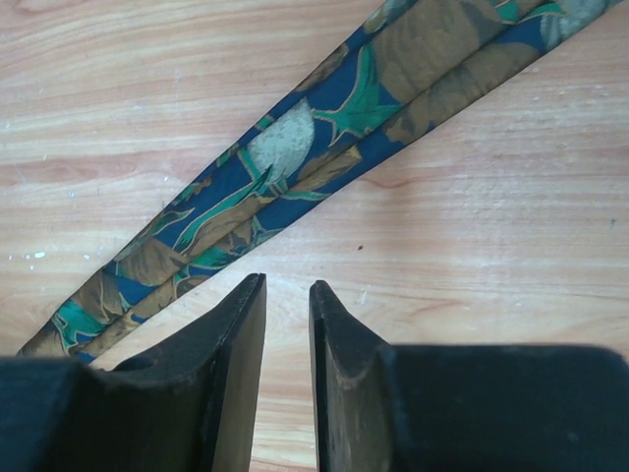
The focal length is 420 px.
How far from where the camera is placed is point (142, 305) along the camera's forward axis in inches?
10.07

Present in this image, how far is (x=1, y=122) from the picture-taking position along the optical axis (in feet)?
0.822

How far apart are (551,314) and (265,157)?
0.158 meters

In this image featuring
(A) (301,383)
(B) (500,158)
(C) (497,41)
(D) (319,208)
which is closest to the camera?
(C) (497,41)

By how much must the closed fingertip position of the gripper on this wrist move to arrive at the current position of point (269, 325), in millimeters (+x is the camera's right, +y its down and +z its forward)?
(-16, 35, 97)

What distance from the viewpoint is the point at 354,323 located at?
0.326 ft

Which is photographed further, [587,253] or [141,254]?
[141,254]

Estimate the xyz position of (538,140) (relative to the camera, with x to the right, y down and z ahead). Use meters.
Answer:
(0.098, -0.042, 0.185)

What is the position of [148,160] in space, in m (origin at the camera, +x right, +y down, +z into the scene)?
(-0.093, -0.042, 0.234)

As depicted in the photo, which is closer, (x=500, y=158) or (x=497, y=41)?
(x=497, y=41)

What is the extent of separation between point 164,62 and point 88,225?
112 millimetres

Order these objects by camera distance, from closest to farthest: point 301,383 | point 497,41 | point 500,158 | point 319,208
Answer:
point 497,41, point 500,158, point 319,208, point 301,383

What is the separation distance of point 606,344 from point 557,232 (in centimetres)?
6.1

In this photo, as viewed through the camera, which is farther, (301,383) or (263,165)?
(301,383)

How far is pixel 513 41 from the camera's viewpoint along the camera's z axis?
0.169 meters

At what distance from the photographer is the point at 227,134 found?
0.718ft

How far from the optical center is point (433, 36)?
0.567 feet

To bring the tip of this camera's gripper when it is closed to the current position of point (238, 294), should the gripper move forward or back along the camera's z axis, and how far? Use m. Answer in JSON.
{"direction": "back", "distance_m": 0.028}

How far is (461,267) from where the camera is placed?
20.9cm

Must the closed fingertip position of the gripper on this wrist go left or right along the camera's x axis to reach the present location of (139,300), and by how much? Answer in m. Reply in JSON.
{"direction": "left", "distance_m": 0.096}

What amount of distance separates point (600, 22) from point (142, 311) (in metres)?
0.272

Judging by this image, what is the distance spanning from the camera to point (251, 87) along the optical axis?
0.209m

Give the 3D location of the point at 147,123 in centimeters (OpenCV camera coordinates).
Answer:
(-9.1, -6.2, 22.8)

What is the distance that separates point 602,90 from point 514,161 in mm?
42

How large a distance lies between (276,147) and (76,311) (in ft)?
0.572

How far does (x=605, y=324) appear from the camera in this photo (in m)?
0.201

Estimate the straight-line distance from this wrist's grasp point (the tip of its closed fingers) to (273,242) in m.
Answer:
0.083
